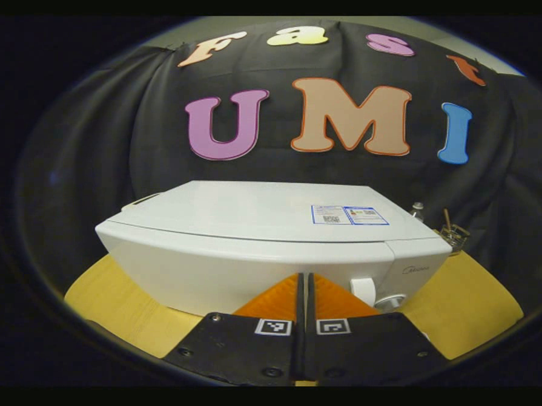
**Depth of the spot at (210, 296) from the viewer?**
Estimated at 6.9 inches.

**Depth of the spot at (169, 204) from the viewer?**
Estimated at 9.4 inches.

**Depth of the spot at (436, 305) from the viewer?**
Estimated at 9.0 inches.

**Depth of the spot at (288, 155) from the viewer?**
Estimated at 22.0 inches.

